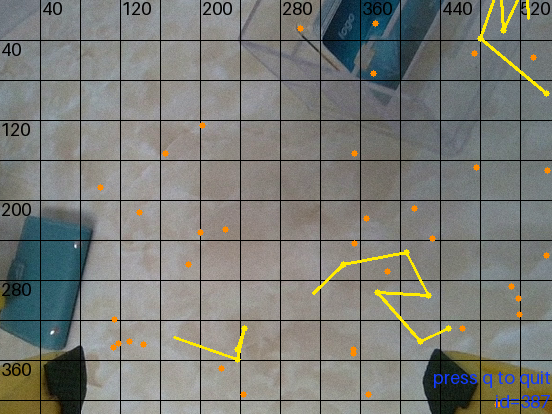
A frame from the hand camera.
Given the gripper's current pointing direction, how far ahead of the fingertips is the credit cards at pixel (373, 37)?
About 0.129m.
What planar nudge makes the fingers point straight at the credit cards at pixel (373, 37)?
0.058m to the right, 0.079m up.
